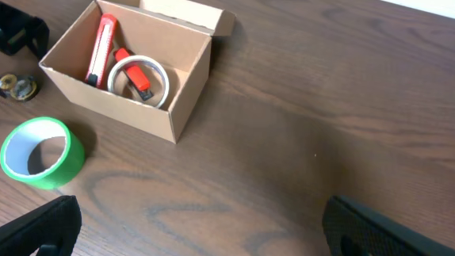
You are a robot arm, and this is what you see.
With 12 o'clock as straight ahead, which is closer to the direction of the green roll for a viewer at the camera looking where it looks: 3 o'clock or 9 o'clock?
9 o'clock

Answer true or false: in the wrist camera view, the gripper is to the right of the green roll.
true

